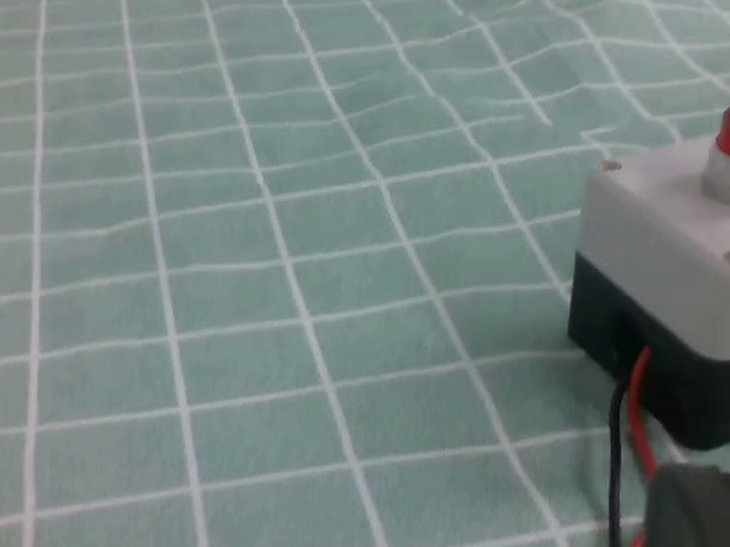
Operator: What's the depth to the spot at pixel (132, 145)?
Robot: Roughly 19.6 inches.
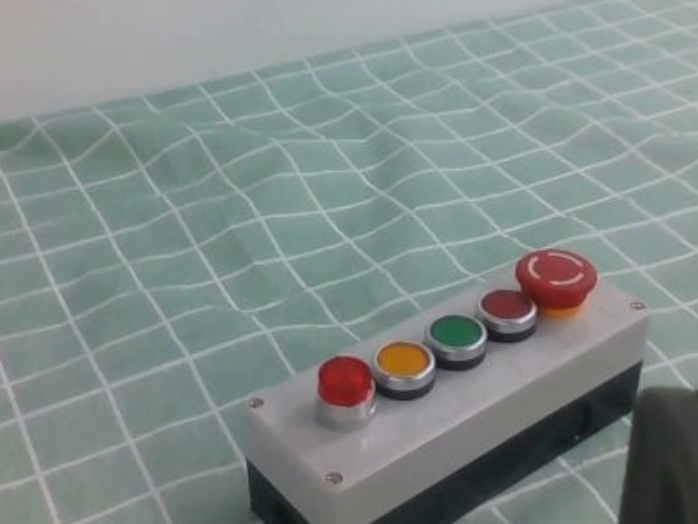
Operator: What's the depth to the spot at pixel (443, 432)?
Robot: Roughly 19.1 inches.
